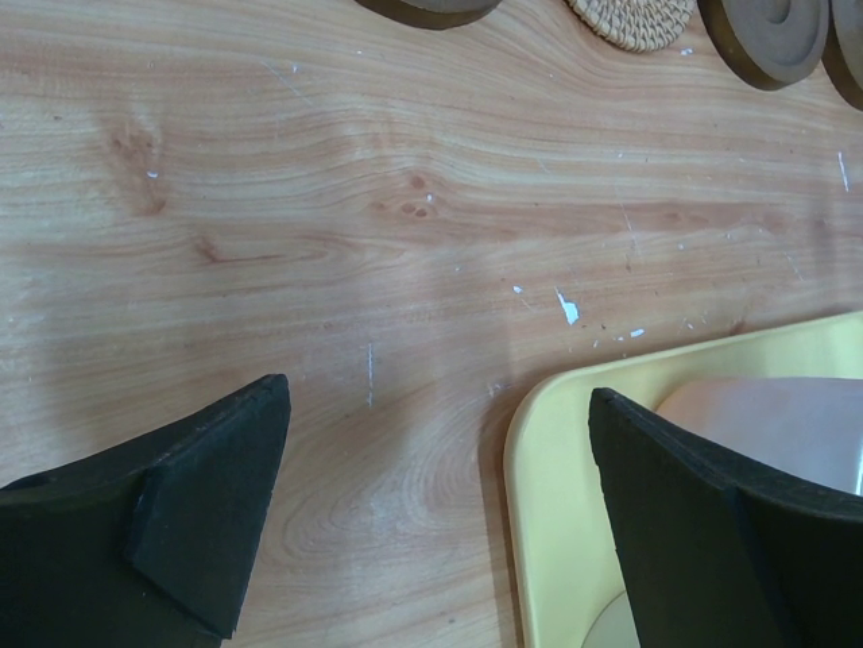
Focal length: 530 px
> What's the fingertip-to-target distance if the target is the matte brown ringed coaster @ [771, 41] in inches? Roughly is fine.
12
> Is the round woven tan rattan coaster @ [637, 26] less than 10 inches away from the gripper tips or not?
yes
